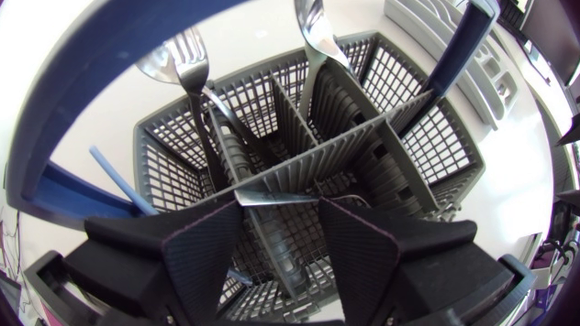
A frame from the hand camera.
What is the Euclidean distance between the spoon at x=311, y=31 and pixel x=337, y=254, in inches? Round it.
Approximately 5 in
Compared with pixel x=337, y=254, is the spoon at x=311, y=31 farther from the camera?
Yep
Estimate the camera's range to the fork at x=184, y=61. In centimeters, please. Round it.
Approximately 10 cm
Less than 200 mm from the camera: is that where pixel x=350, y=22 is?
Nope
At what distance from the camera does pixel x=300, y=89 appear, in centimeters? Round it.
Approximately 17 cm
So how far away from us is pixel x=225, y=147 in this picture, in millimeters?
Approximately 130 mm
